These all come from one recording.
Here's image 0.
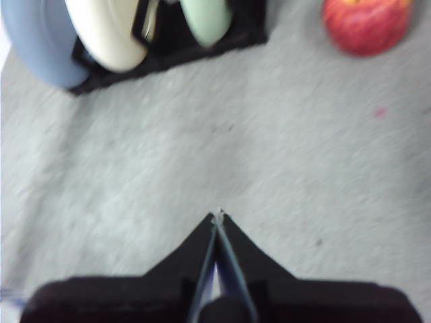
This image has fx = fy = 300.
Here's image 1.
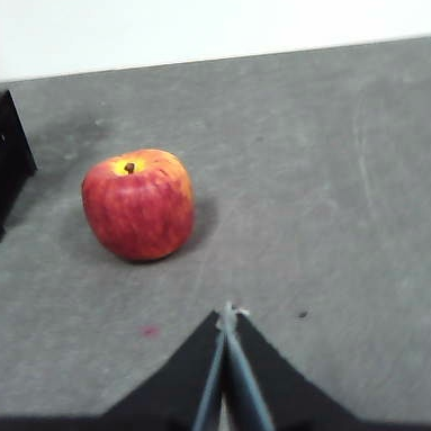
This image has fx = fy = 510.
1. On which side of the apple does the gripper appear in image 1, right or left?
right
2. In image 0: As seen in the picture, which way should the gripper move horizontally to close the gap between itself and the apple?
right
